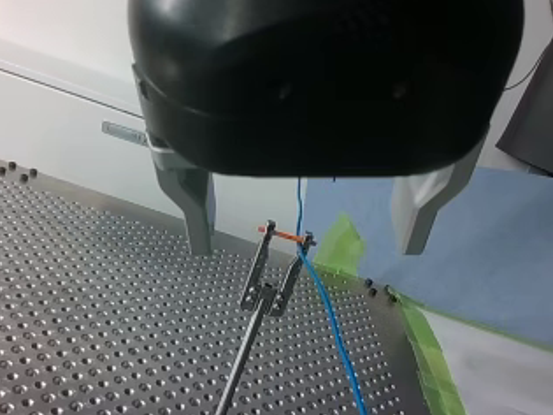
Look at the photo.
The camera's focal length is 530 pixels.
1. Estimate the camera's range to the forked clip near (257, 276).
roughly 354 mm
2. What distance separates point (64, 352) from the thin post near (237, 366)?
roughly 147 mm
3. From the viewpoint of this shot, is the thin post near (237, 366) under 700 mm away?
yes
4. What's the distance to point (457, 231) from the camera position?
roughly 1079 mm
